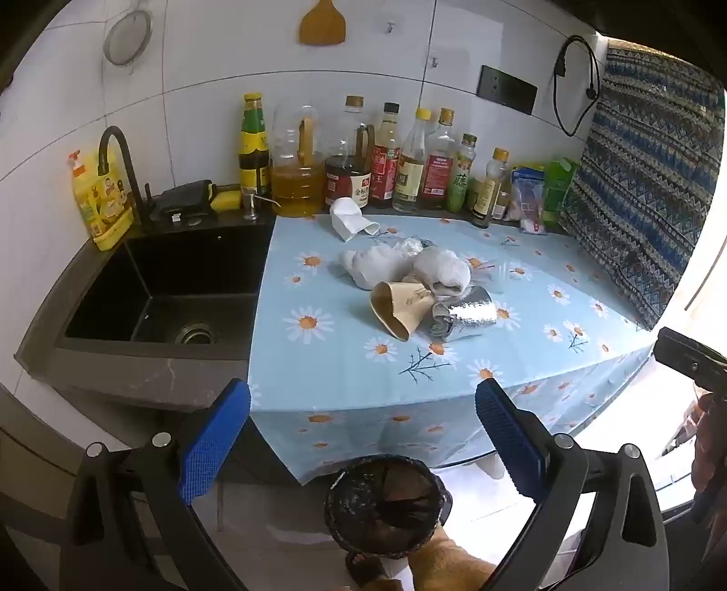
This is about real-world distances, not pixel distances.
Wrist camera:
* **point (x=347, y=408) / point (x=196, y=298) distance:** 54.2 cm
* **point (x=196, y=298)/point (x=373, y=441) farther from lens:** point (x=196, y=298)
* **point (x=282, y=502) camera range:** 83.4 cm
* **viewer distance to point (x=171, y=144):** 47.5 cm
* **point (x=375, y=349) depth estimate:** 35.4 cm
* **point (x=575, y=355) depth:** 37.2 cm
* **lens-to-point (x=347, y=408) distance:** 29.7 cm
